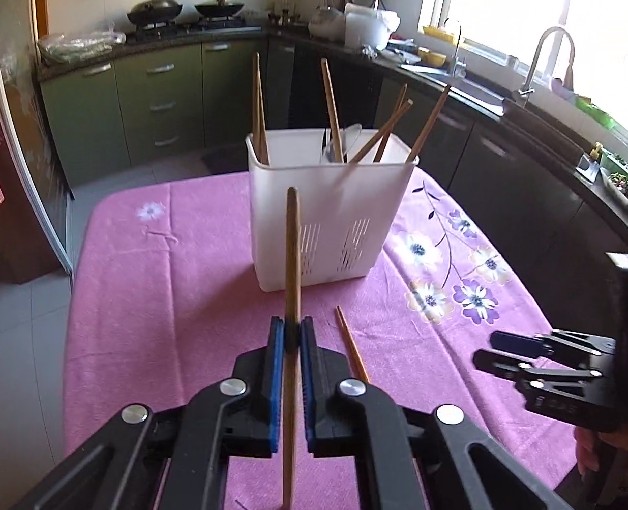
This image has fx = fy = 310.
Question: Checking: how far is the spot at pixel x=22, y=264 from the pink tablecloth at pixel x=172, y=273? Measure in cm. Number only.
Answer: 124.9

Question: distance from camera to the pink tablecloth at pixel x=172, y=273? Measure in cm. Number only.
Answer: 33.0

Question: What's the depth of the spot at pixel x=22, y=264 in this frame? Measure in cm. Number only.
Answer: 91.9

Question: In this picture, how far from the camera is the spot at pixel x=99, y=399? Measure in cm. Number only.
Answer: 21.6

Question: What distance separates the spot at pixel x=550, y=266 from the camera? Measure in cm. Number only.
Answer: 73.8

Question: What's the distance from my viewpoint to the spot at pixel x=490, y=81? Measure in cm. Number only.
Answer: 112.2

